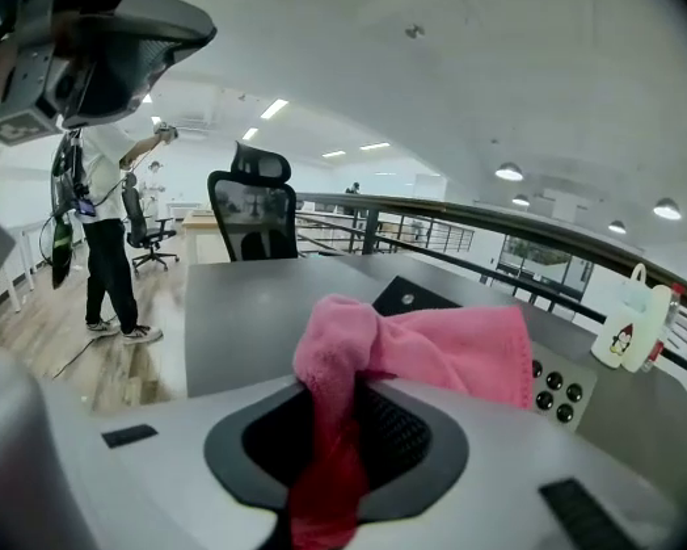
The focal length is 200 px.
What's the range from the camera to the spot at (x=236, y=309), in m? Its depth is about 0.278 m.
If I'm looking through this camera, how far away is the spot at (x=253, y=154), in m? Roughly 0.751 m.
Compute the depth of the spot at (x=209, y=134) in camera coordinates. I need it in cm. I'd say 483.2 cm.
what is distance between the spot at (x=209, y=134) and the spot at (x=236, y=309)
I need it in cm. They're about 766.8 cm apart.
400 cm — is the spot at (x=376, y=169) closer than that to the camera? No
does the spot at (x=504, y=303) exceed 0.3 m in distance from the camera Yes
